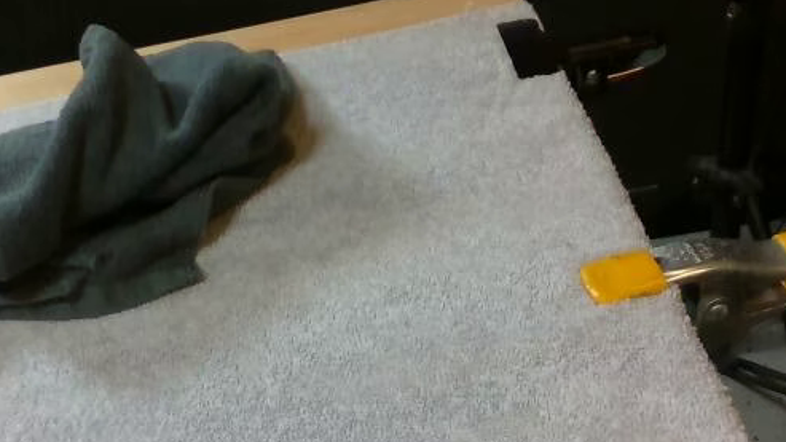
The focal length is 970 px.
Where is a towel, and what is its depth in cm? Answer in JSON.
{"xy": [72, 216], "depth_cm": 46.7}
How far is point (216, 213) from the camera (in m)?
0.52
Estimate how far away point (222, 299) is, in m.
0.48
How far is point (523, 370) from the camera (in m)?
0.42
